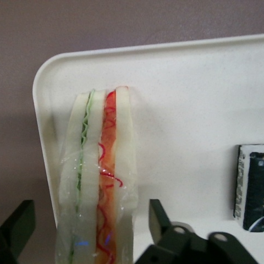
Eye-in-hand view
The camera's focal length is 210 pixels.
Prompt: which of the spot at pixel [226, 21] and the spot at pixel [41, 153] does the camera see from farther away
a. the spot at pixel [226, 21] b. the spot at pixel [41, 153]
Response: b

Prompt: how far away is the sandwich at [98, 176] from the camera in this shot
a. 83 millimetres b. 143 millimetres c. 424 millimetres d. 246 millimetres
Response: b

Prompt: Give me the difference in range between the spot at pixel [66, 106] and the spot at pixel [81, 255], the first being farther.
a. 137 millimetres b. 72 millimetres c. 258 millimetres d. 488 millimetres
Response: b

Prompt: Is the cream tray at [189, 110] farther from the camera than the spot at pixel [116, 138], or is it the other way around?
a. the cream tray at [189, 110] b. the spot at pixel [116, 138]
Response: a

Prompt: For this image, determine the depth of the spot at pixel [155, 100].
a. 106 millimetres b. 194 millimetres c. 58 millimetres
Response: b

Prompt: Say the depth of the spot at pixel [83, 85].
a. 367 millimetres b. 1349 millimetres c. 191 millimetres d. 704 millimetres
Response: c

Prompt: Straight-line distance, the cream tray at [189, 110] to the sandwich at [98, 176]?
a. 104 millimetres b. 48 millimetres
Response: a

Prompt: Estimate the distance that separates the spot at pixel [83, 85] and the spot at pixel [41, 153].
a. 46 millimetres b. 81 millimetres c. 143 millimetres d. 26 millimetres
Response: b

